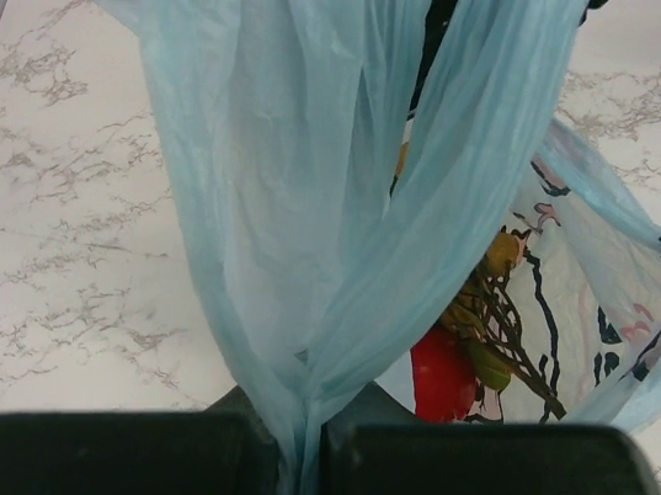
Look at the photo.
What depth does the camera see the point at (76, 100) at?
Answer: 468mm
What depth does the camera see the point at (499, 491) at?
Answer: 30mm
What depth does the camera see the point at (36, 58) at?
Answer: 491mm
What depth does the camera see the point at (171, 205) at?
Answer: 421mm
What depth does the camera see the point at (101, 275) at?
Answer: 417mm
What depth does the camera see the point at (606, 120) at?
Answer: 371mm
